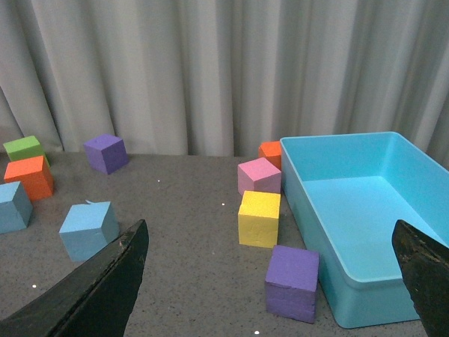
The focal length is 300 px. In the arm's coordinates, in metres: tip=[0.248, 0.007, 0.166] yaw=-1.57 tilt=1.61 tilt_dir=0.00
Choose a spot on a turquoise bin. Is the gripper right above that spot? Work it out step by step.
Turquoise bin: at (329, 291)
Going straight down, the gripper lands: below the picture
Offset right in the picture ≈ 0.092 m
Offset up in the picture ≈ 0.163 m
Picture right, in the arm's axes = (cos(yaw), sin(yaw)) = (cos(-1.57), sin(-1.57)) = (0.001, -1.000)
Picture up, in the arm's axes = (-sin(yaw), cos(yaw)) = (1.000, 0.001)
Move = offset right * picture right + offset up * picture up = 0.092 * (0.001, -1.000) + 0.163 * (1.000, 0.001) = (0.163, -0.092) m
New position = tip + move = (0.248, 0.007) + (0.163, -0.092) = (0.411, -0.085) m
Length of the move = sqrt(0.163^2 + (-0.092)^2) = 0.187 m
Lined up (within 0.02 m)? 0.187 >= 0.02, so no
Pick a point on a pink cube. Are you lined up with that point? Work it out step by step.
Pink cube: at (258, 176)
Going straight down, the gripper lands: below the picture
Offset right in the picture ≈ 0.017 m
Offset up in the picture ≈ 0.361 m
Picture right, in the arm's axes = (cos(yaw), sin(yaw)) = (cos(-1.57), sin(-1.57)) = (0.001, -1.000)
Picture up, in the arm's axes = (-sin(yaw), cos(yaw)) = (1.000, 0.001)
Move = offset right * picture right + offset up * picture up = 0.017 * (0.001, -1.000) + 0.361 * (1.000, 0.001) = (0.361, -0.017) m
New position = tip + move = (0.248, 0.007) + (0.361, -0.017) = (0.609, -0.010) m
Length of the move = sqrt(0.361^2 + (-0.017)^2) = 0.361 m
Lined up (within 0.02 m)? 0.361 >= 0.02, so no
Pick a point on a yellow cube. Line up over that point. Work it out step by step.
Yellow cube: at (254, 206)
Going straight down, the gripper lands: below the picture
Offset right in the picture ≈ 0.008 m
Offset up in the picture ≈ 0.276 m
Picture right, in the arm's axes = (cos(yaw), sin(yaw)) = (cos(-1.57), sin(-1.57)) = (0.001, -1.000)
Picture up, in the arm's axes = (-sin(yaw), cos(yaw)) = (1.000, 0.001)
Move = offset right * picture right + offset up * picture up = 0.008 * (0.001, -1.000) + 0.276 * (1.000, 0.001) = (0.276, -0.008) m
New position = tip + move = (0.248, 0.007) + (0.276, -0.008) = (0.524, -0.001) m
Length of the move = sqrt(0.276^2 + (-0.008)^2) = 0.276 m
Already lined up (within 0.02 m)? 0.276 >= 0.02, so no
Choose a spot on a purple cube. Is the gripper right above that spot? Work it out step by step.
Purple cube: at (292, 280)
Going straight down, the gripper lands: below the picture
Offset right in the picture ≈ 0.045 m
Offset up in the picture ≈ 0.154 m
Picture right, in the arm's axes = (cos(yaw), sin(yaw)) = (cos(-1.57), sin(-1.57)) = (0.001, -1.000)
Picture up, in the arm's axes = (-sin(yaw), cos(yaw)) = (1.000, 0.001)
Move = offset right * picture right + offset up * picture up = 0.045 * (0.001, -1.000) + 0.154 * (1.000, 0.001) = (0.154, -0.045) m
New position = tip + move = (0.248, 0.007) + (0.154, -0.045) = (0.402, -0.038) m
Length of the move = sqrt(0.154^2 + (-0.045)^2) = 0.160 m
Lined up (within 0.02 m)? 0.160 >= 0.02, so no
